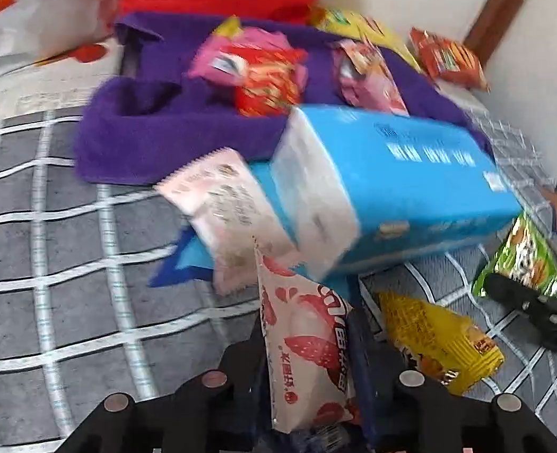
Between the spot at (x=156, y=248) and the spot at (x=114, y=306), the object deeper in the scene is the spot at (x=156, y=248).
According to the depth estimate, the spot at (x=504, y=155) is 36 cm from the camera.
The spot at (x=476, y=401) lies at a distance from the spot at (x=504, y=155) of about 42 cm.
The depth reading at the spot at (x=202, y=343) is 14 cm.
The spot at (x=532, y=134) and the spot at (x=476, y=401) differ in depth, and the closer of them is the spot at (x=476, y=401).
